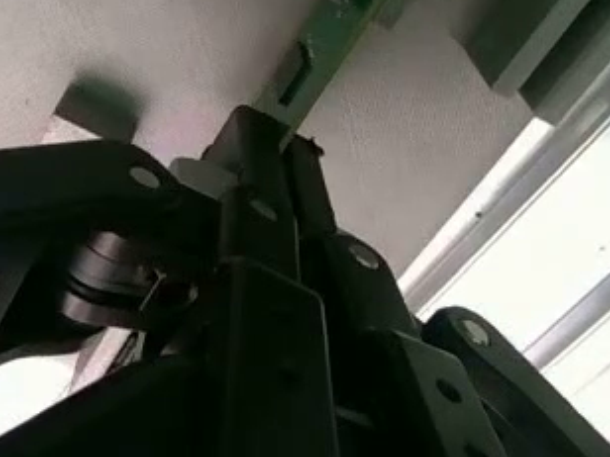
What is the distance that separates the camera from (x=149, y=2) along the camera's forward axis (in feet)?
0.500

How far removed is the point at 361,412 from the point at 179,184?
46mm

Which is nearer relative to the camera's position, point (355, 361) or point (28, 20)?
point (355, 361)

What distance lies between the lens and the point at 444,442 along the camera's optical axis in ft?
0.284

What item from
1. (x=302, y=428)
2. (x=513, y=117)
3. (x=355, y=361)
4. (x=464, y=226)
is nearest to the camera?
(x=302, y=428)

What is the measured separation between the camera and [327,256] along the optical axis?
0.127 m

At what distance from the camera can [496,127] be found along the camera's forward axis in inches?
6.73

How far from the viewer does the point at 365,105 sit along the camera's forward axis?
0.167m

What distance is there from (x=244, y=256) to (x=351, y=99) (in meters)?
0.068

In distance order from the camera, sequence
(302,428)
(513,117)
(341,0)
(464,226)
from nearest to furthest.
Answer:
(302,428)
(341,0)
(513,117)
(464,226)

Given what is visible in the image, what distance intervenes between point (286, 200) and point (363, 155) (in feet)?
0.157

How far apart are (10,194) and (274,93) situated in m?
0.074

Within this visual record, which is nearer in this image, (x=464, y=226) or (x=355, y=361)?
(x=355, y=361)

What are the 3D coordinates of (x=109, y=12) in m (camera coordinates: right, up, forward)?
(-0.039, 0.043, 0.153)

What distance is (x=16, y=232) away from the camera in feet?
0.303

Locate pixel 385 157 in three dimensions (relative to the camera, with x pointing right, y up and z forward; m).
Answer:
(0.017, 0.016, 0.174)

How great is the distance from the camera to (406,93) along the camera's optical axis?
0.166 metres

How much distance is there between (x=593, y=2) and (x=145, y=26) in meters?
0.083

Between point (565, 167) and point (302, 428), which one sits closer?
point (302, 428)

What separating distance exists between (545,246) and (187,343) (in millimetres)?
126

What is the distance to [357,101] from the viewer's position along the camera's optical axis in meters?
0.166

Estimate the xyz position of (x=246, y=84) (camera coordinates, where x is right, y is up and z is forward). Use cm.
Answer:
(-1.2, 3.0, 16.2)

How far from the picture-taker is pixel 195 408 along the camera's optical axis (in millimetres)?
82
